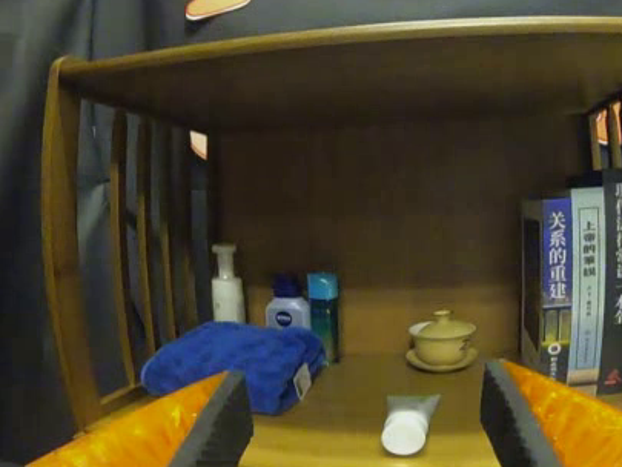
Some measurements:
[request] Calculate the distance from the white tube at (409, 424) to the countertop at (332, 437). Measure in cm. Roughly is fine.
[reply] 9
[request] Calculate the distance from the small lidded cup at (440, 340) to the blue folded cloth at (232, 360). Measure in cm. Roughly is fine.
[reply] 26
[request] Calculate the distance from the spot at pixel (585, 288) to the spot at pixel (9, 71). Measure in cm. Roughly is fine.
[reply] 117
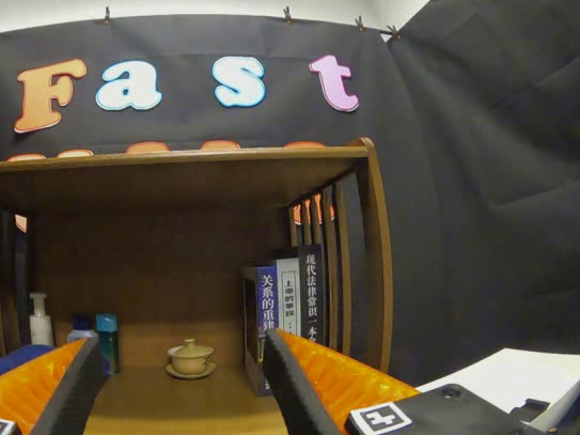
[request] Calculate the distance from the spot at pixel (4, 157) to the spot at pixel (207, 17). Measure in cm. Roughly is fine.
[reply] 120
[request] Calculate the distance from the spot at pixel (165, 26) to the spot at pixel (112, 263). Measure in cm. Roughly is fine.
[reply] 134
[request] Calculate the distance from the spot at pixel (422, 347) to the spot at pixel (284, 62). Measure in cm. Roughly is fine.
[reply] 149
